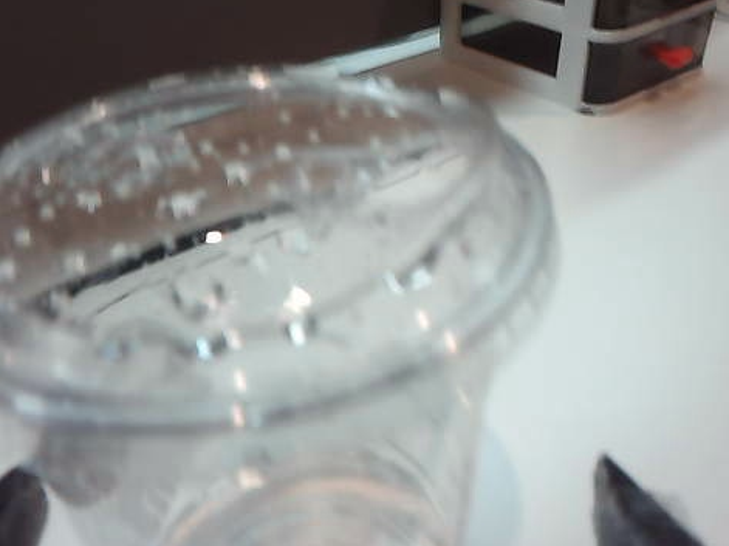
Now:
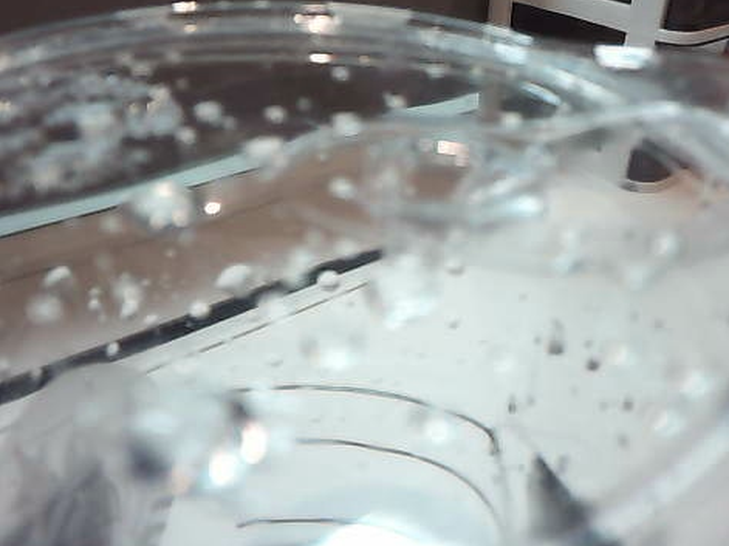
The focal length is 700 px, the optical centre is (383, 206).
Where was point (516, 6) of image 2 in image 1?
out of view
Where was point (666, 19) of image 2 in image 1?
out of view
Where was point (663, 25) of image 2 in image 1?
out of view
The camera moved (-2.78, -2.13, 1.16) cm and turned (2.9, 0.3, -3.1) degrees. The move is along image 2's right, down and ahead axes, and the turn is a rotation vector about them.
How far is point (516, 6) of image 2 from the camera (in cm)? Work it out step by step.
Same point in image 1: out of view, so can't triangulate
Depth ≈ 50.1 cm
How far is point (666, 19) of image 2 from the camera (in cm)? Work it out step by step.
Same point in image 1: out of view, so can't triangulate
Depth ≈ 41.3 cm
